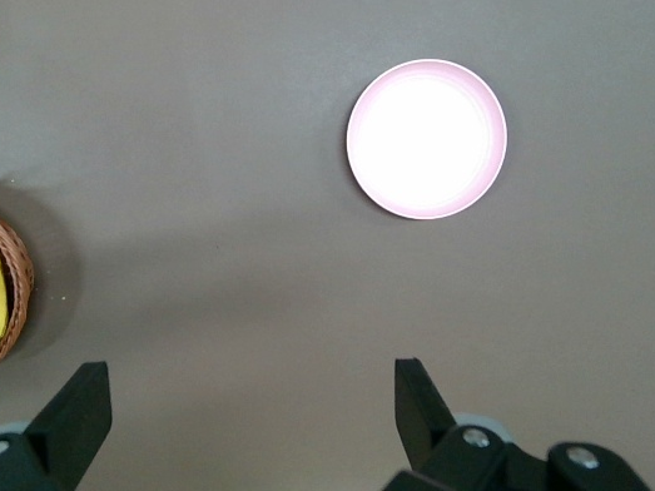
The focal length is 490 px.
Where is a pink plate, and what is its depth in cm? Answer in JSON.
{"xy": [427, 128], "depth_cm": 60.6}
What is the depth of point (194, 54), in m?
0.614
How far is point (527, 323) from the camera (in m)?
0.635
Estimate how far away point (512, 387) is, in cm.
64.4
